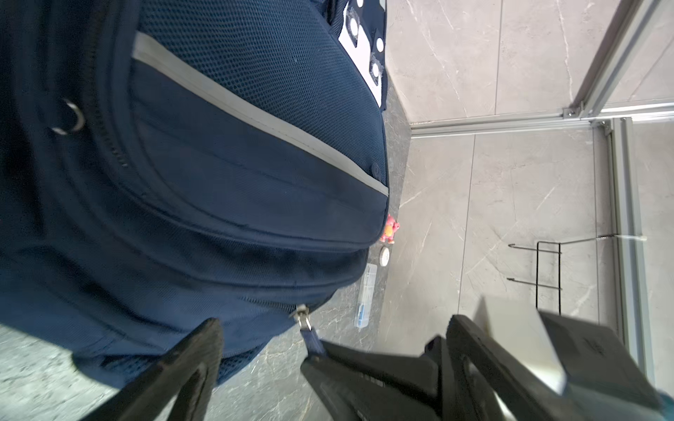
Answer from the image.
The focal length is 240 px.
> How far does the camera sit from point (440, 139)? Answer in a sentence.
The image puts point (440, 139) at a depth of 75.5 centimeters.
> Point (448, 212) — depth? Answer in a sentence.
The distance from the camera to point (448, 212) is 69.3 centimeters.
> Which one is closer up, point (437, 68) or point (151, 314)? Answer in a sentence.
Weighing point (437, 68) against point (151, 314) for camera distance, the nearer is point (151, 314).
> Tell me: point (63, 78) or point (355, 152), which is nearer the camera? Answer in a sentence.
Comparing how far point (63, 78) and point (355, 152) are from the camera, the nearer is point (63, 78).
